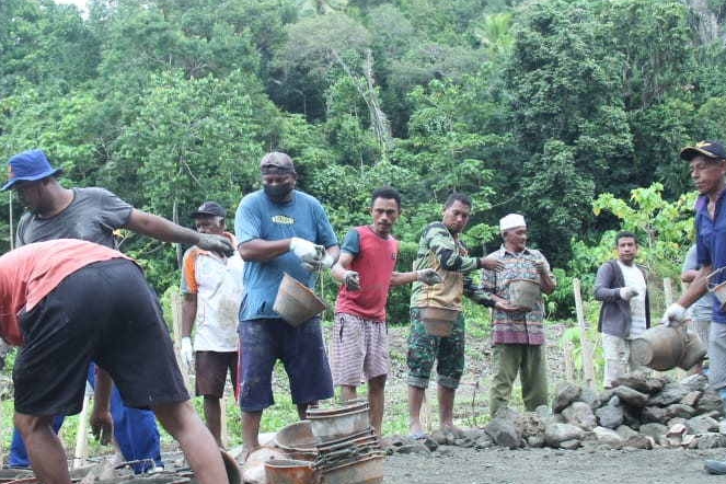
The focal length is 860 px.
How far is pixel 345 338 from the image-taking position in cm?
602

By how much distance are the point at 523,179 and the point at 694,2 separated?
1924 centimetres

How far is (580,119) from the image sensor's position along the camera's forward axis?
100 ft

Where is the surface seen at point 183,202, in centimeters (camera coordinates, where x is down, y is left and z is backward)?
(-120, 536, -2532)

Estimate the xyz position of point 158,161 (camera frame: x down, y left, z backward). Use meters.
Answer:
(-2.36, 6.00, -24.78)

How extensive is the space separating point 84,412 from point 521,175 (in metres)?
25.8

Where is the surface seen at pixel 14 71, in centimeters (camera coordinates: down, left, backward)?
(-754, 1538, -3679)

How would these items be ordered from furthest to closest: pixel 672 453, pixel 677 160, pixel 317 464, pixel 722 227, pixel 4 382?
pixel 677 160 > pixel 4 382 > pixel 672 453 > pixel 722 227 > pixel 317 464

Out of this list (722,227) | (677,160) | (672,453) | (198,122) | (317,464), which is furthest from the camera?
(677,160)

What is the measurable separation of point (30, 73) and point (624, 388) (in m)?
34.7

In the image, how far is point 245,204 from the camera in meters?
5.07

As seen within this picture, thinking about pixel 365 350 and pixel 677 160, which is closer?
pixel 365 350

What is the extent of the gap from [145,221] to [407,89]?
1326 inches

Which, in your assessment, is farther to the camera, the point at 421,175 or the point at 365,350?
the point at 421,175

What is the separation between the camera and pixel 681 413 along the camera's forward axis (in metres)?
6.98

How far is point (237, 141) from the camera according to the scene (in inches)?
1028

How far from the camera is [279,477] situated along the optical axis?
4.17 meters

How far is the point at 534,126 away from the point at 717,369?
26.6 meters

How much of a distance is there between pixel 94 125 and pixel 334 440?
2613 cm

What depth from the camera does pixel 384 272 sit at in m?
6.17

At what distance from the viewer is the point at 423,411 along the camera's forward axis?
8352 millimetres

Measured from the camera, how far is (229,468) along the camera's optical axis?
409 cm

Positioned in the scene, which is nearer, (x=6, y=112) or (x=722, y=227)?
(x=722, y=227)
